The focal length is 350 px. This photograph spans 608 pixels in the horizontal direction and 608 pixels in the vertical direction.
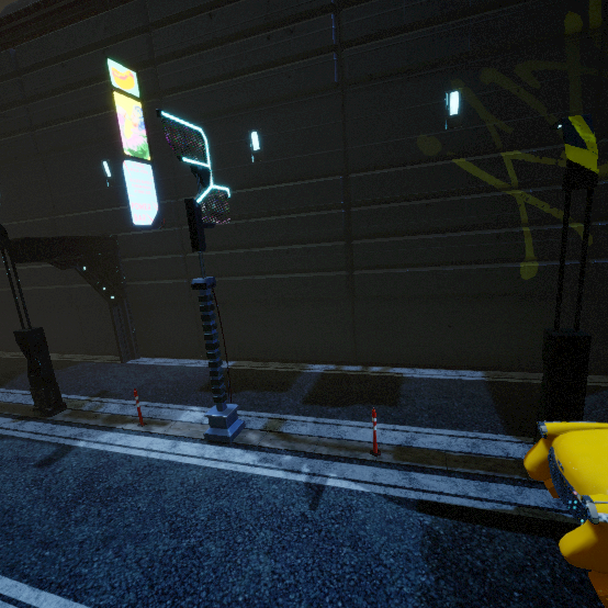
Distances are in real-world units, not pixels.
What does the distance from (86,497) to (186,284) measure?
7976 mm

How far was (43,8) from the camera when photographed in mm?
13078

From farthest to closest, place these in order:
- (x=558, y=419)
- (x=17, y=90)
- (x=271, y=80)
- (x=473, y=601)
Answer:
(x=17, y=90) → (x=271, y=80) → (x=558, y=419) → (x=473, y=601)

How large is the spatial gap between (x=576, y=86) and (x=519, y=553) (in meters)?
10.0

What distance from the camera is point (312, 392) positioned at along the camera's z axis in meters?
9.81

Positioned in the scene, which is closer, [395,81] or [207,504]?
[207,504]

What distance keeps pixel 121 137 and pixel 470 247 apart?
10.7 metres

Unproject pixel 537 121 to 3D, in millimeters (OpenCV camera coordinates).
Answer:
(5757, -4488, 9008)

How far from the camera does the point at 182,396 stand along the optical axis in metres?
10.2

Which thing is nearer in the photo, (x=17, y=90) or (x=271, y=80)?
(x=271, y=80)

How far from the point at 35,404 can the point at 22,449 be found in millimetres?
1889

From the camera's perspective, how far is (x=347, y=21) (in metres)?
9.66

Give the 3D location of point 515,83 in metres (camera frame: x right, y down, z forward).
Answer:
(5.19, -5.39, 9.00)

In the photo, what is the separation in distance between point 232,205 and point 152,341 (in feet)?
21.8

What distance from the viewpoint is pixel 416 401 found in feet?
29.0

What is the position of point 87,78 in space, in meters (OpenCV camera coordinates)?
(-7.52, -7.78, 12.40)

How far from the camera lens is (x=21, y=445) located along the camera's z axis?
26.7 feet

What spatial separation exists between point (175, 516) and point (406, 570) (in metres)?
3.64

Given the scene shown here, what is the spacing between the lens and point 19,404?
10469mm

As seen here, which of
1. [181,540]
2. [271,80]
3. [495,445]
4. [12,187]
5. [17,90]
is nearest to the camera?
[181,540]

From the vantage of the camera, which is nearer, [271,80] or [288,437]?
[288,437]

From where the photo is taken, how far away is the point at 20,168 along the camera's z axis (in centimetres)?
1445

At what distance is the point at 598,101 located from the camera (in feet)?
28.5
